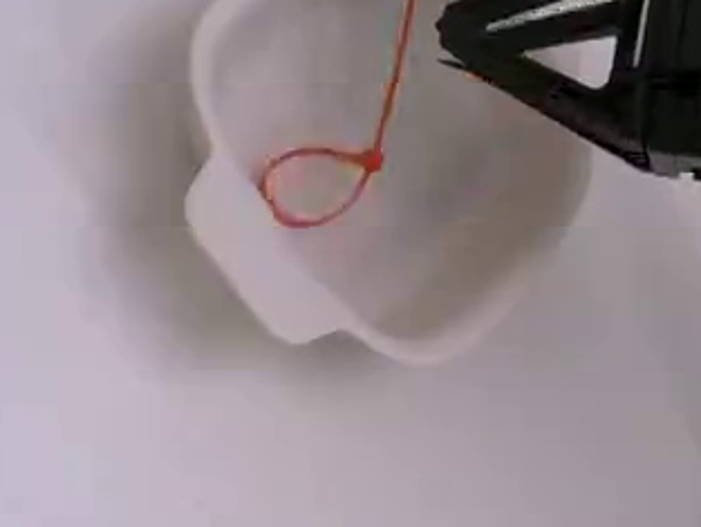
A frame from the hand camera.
closer one (the small white bowl seen at column 475, row 241, the surface at column 296, row 512) = The surface at column 296, row 512
closer one (the surface at column 585, row 220, the surface at column 413, row 216) = The surface at column 413, row 216
closer one (the surface at column 204, row 140, the surface at column 334, row 182) = The surface at column 204, row 140
closer one (the surface at column 529, row 153, the surface at column 236, row 436) = The surface at column 236, row 436
the small white bowl seen at column 475, row 241 to the surface at column 334, row 182 straight line = 7 centimeters
3D dist the surface at column 236, row 436 to the surface at column 204, row 140 = 9 centimeters
true distance the surface at column 296, row 512 to the surface at column 585, row 220 = 23 centimeters
measured distance the surface at column 529, row 153 to the surface at column 413, row 216 = 7 centimeters
